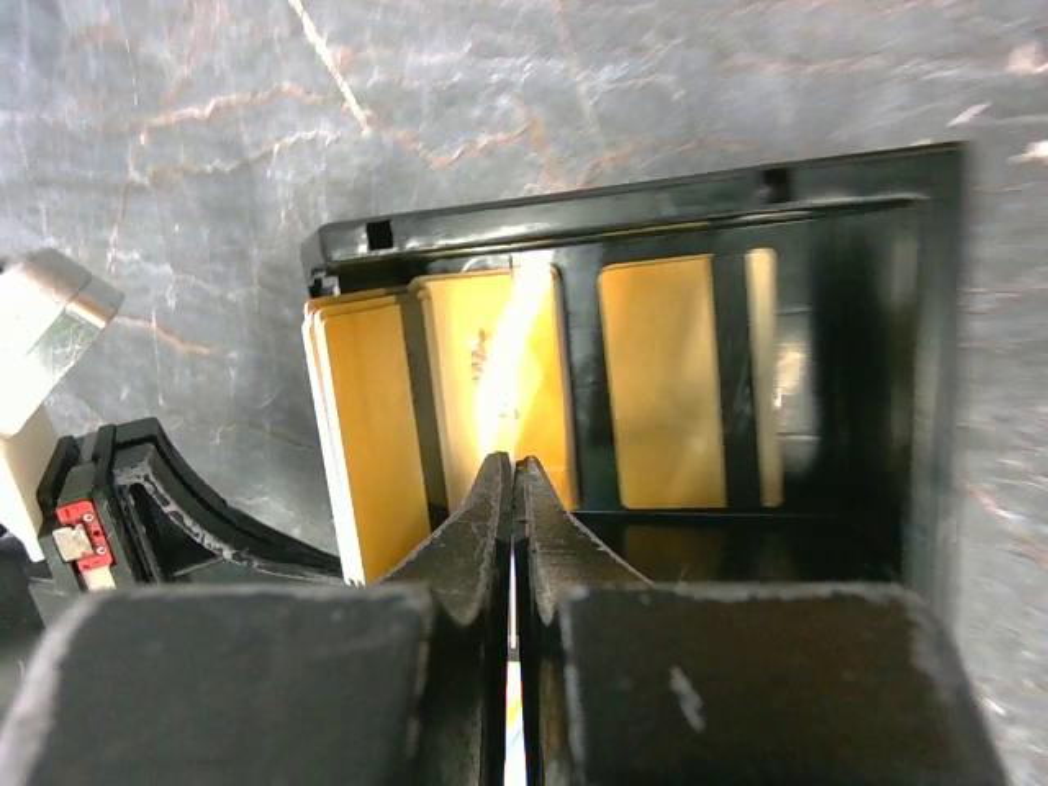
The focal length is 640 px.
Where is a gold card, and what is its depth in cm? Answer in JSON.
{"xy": [493, 320], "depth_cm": 22.3}
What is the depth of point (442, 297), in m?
0.225
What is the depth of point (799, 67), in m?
0.189
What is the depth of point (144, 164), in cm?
26.1
